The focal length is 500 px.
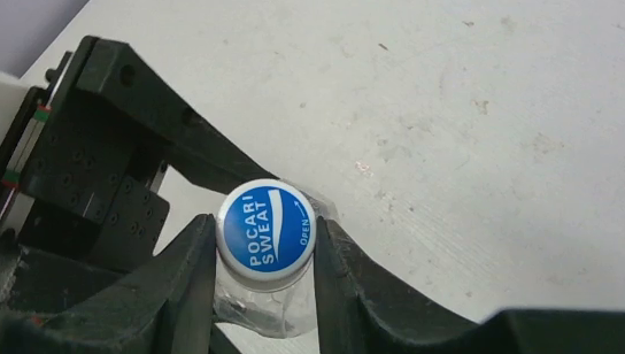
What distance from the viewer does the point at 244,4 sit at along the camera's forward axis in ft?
2.028

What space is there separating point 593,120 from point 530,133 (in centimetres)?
5.7

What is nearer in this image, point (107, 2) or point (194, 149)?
point (194, 149)

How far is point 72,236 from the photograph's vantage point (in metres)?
0.192

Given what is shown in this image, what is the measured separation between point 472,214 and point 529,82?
0.147 m

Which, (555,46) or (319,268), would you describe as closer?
(319,268)

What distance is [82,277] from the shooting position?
168 mm

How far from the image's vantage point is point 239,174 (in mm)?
211

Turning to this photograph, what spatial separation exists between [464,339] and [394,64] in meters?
0.533

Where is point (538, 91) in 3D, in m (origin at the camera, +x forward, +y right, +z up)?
(0.511, 0.224, 0.086)

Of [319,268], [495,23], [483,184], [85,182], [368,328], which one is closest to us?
[368,328]

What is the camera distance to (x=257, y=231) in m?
0.136

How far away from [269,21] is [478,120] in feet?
0.889

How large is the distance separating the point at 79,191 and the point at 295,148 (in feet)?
1.245

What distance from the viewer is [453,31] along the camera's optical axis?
54.6cm

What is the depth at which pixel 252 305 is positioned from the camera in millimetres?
201

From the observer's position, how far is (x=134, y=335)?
61 mm

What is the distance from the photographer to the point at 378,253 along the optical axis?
505 mm

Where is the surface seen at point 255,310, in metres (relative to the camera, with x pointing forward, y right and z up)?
(0.202, -0.023, -0.054)

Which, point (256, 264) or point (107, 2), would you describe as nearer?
point (256, 264)

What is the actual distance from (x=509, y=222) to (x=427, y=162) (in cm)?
9.5

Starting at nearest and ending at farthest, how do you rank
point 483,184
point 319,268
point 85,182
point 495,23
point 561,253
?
point 319,268 < point 85,182 < point 561,253 < point 483,184 < point 495,23

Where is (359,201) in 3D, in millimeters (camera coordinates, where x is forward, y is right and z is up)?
(522, 47, -25)
